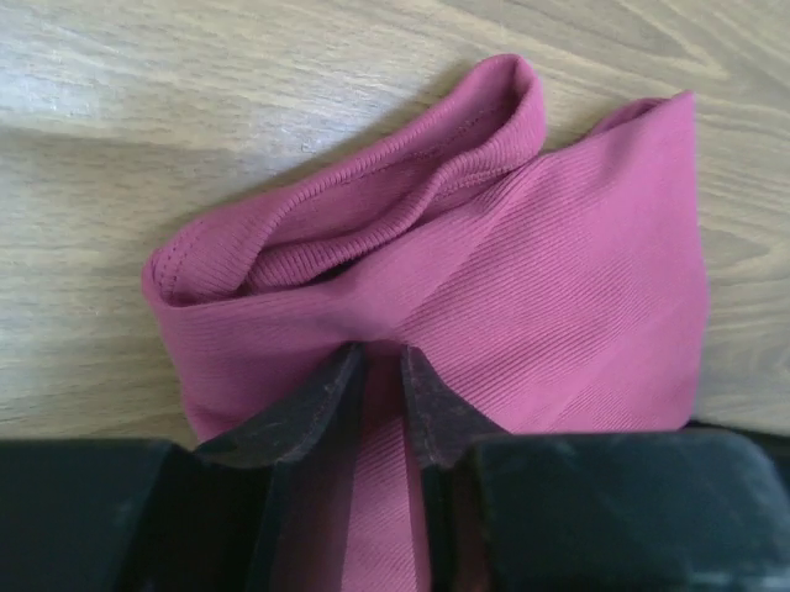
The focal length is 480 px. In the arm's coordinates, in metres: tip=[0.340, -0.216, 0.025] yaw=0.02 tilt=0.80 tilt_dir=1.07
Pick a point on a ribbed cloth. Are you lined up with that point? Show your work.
Ribbed cloth: pixel (544, 276)
Spot straight below the gripper: (379, 355)
Gap right in the image ~ 0.056 m
Gap up in the image ~ 0.021 m
Image right, in the arm's axes = (cos(yaw), sin(yaw)) = (cos(0.02), sin(0.02)) = (1.000, 0.020)
Image up, in the arm's axes = (-sin(yaw), cos(yaw)) = (-0.020, 1.000)
Move = gap right * image right + gap up * image up = 0.056 * (1.000, 0.020) + 0.021 * (-0.020, 1.000) = (0.056, 0.022) m
Target = tip + move = (0.340, -0.216) + (0.056, 0.022) = (0.396, -0.194) m
Length of the move = sqrt(0.056**2 + 0.022**2) = 0.060 m
Lined up (within 0.02 m)? 0.060 >= 0.02, so no
